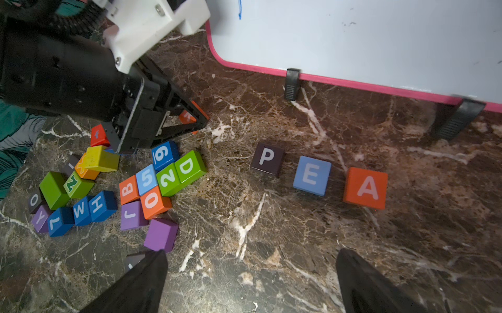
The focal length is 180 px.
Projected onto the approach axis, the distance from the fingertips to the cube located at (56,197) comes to 0.156 meters.
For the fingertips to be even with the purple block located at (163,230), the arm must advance 0.085 meters.
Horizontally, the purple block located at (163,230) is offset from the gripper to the left.
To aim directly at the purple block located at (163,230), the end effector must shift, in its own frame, down.
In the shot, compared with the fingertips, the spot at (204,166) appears higher.
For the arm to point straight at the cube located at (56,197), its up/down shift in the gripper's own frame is 0.082 meters down.
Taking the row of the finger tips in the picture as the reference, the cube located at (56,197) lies above it.
